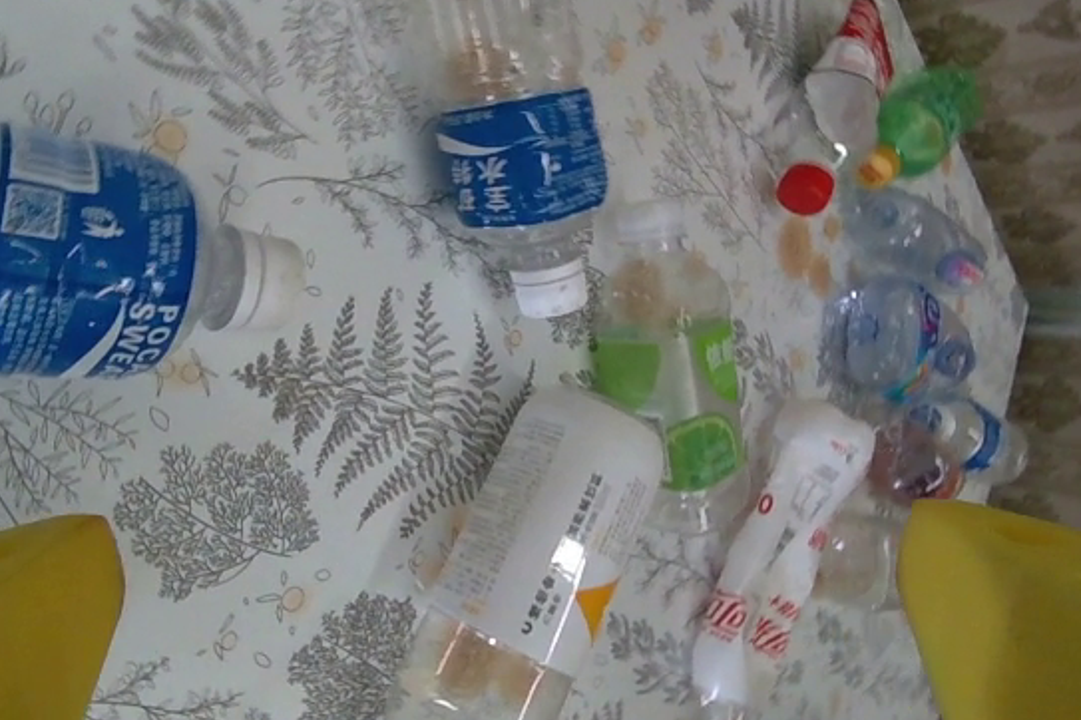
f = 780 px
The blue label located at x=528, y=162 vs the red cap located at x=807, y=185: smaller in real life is the red cap.
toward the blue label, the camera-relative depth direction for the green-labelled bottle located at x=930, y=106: closer
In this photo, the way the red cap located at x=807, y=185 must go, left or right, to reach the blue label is left.
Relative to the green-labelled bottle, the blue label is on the left in the image.
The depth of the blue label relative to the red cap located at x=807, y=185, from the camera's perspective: closer.
